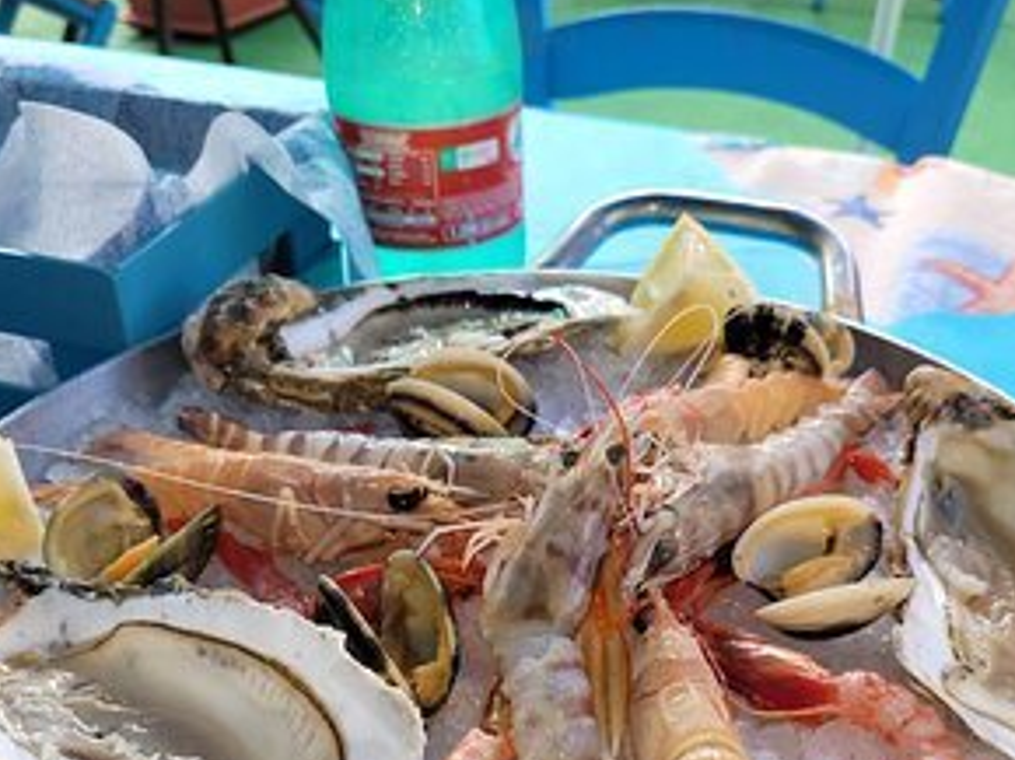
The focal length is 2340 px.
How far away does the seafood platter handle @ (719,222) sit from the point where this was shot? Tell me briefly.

It's roughly 24.2 in from the lens.

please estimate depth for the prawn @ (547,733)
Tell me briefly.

Its depth is about 18.5 in.

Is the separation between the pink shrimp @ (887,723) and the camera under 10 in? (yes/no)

no

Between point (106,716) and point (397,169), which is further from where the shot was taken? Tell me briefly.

The more distant is point (397,169).

